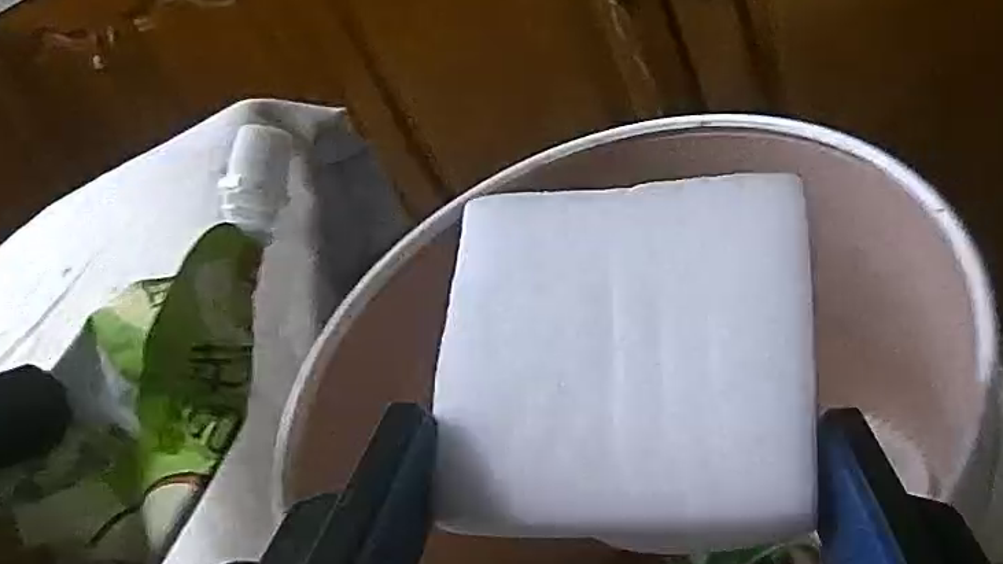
Operator: Suppose the fingers open to 7.7cm. Is the soft white sponge at [629, 360] too wide to slip between them?
Robot: No.
Operator: Which way, left or right, should the bin at [978, 345] be dragged across the image to reach the soft white sponge at [629, 360]?
Robot: Left.
Operator: If the soft white sponge at [629, 360] is the reference, is the bin at [978, 345] closer to the camera or farther away?
Robot: Farther.
